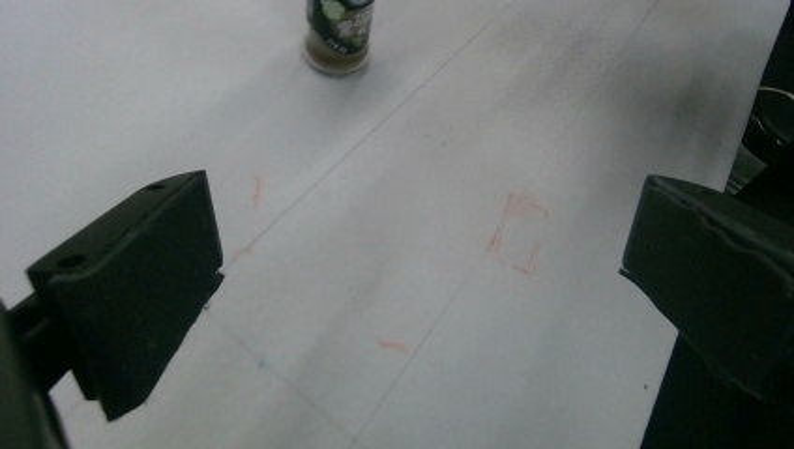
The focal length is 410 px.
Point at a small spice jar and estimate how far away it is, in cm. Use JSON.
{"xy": [339, 17], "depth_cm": 21.3}
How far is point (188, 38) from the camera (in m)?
0.24
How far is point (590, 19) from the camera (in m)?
0.33
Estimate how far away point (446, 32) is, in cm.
28.8
